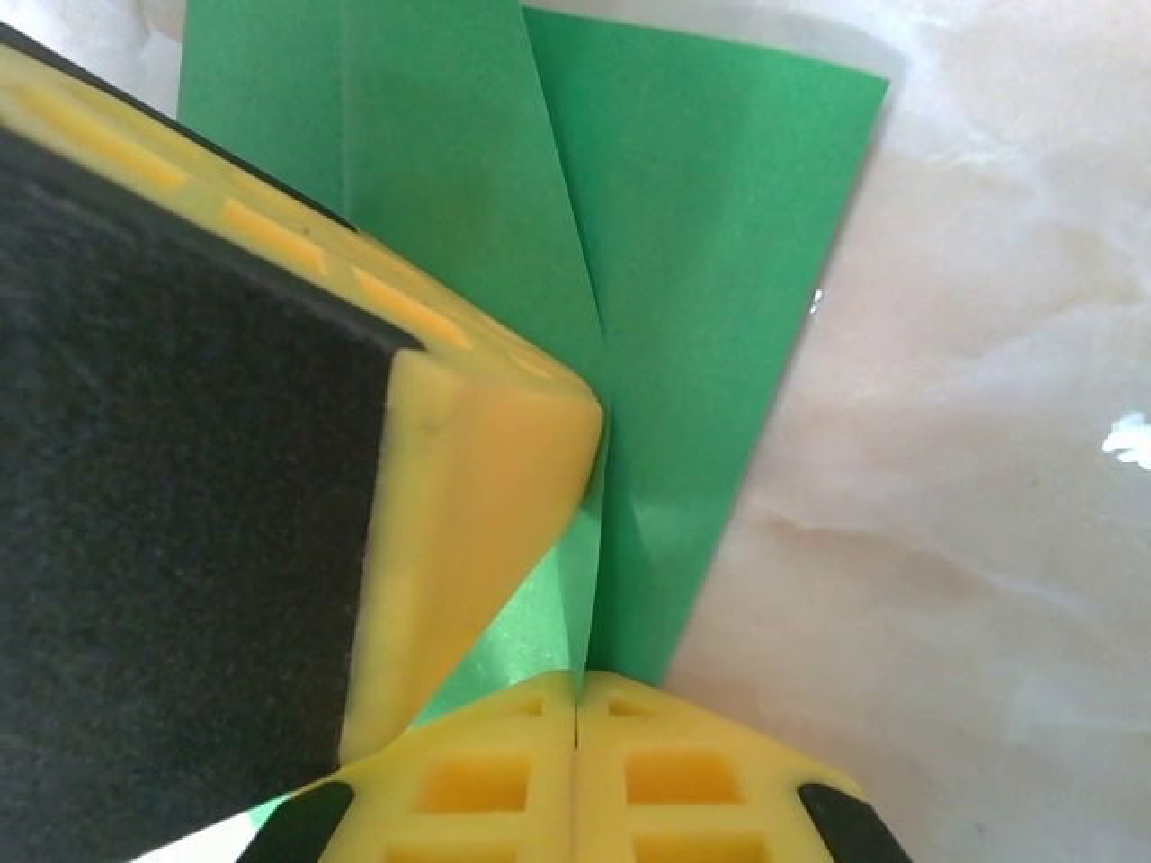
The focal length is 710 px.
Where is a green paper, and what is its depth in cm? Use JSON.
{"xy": [709, 151], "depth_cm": 7.0}
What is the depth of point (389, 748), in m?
0.070
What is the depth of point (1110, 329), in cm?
6.0
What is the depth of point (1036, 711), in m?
0.069
